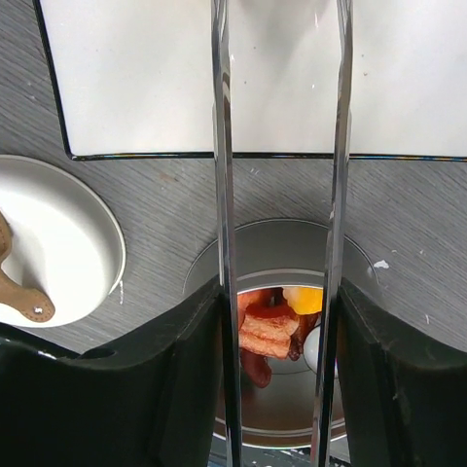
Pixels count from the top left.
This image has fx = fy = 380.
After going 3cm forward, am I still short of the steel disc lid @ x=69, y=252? yes
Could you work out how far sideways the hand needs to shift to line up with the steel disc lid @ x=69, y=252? left by 11.9cm
